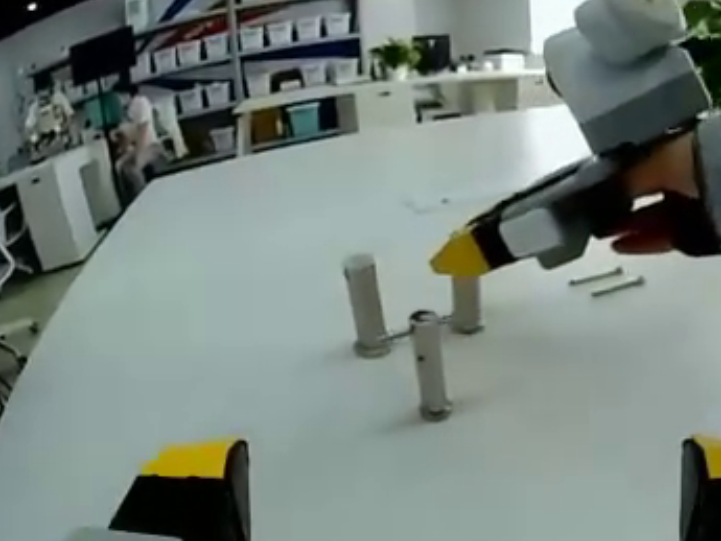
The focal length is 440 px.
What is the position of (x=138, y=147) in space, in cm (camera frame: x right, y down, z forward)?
(-205.5, -105.6, 354.3)

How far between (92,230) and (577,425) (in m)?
3.693

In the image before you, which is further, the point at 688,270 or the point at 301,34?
the point at 301,34

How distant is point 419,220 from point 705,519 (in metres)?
0.442

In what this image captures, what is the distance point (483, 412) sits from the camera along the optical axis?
22.3 cm

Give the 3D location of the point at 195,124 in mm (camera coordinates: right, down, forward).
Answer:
(-2014, -1663, 4780)

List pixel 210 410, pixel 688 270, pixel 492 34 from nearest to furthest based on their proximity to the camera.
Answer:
pixel 210 410 → pixel 688 270 → pixel 492 34

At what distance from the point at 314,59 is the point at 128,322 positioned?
16.664ft

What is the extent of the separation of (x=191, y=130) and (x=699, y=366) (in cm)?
537.3

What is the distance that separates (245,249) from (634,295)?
0.390 m

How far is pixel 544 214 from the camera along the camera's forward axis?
0.199 metres

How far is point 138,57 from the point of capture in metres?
4.428

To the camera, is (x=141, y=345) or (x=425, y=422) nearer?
(x=425, y=422)

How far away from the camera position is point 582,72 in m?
0.165

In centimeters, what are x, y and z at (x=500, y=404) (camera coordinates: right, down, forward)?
(7.4, 7.4, 22.6)

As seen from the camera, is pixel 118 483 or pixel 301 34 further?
pixel 301 34

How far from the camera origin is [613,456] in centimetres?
17.5

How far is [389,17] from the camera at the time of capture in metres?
4.866

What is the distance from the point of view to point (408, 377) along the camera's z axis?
0.261m

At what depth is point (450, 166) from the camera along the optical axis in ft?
2.231

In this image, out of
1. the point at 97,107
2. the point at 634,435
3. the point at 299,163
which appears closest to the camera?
the point at 634,435

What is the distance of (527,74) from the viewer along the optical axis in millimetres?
3001

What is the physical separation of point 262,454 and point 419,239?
0.917 feet
